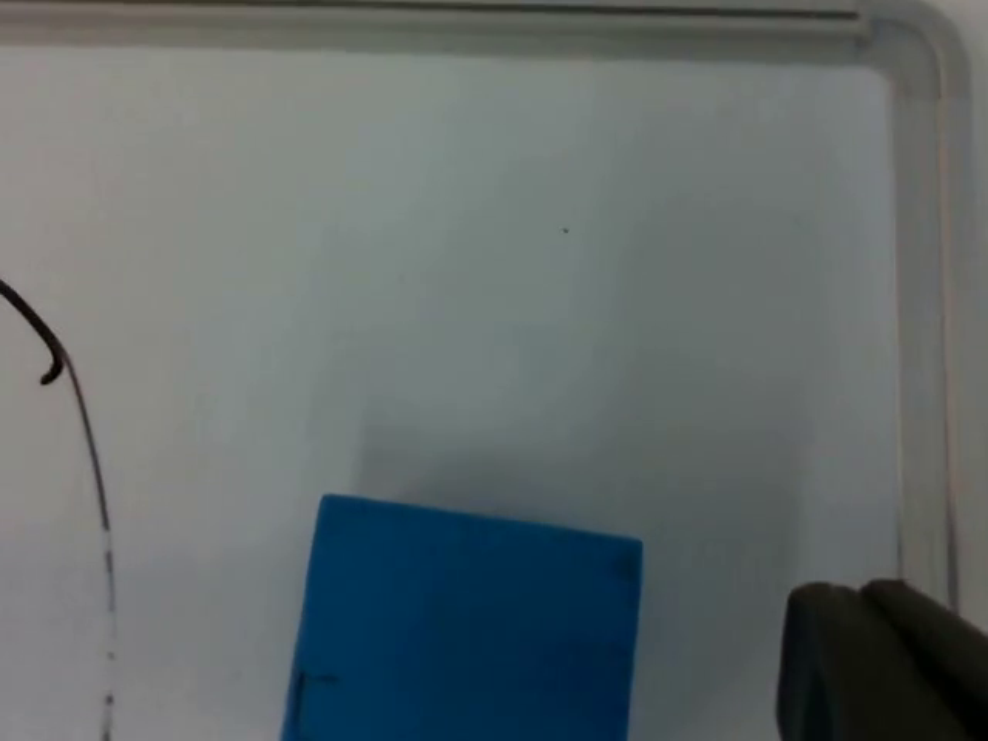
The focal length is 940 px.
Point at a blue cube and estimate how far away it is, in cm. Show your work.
Location: (454, 625)
Edges: (303, 617), (633, 648)
Apparent size = sqrt((633 - 303)^2 + (648 - 617)^2) = 331 px
Actual size: about 4.9 cm
Distance = focal length * actual size / apparent size = 940 * 4.9 / 331 = 13.9 cm
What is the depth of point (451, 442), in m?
0.198
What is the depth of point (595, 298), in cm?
20.3
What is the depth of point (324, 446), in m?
0.198
